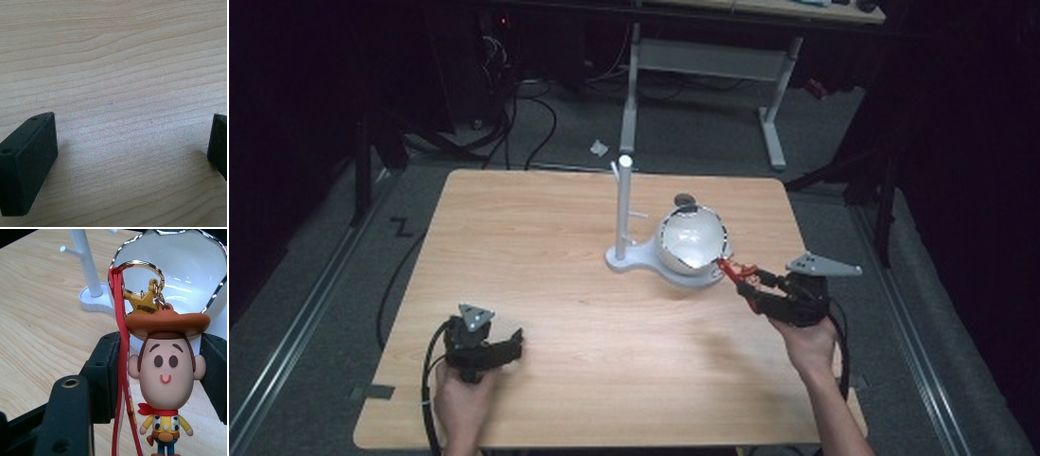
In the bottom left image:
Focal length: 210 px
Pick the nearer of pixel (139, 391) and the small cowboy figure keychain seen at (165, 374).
small cowboy figure keychain seen at (165, 374)

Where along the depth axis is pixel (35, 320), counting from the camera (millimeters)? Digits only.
354

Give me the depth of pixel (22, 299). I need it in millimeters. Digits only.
403

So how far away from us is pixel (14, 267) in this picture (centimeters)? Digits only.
50.1

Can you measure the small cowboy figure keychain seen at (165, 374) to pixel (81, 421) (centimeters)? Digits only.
4.0

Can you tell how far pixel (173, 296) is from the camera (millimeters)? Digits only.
272

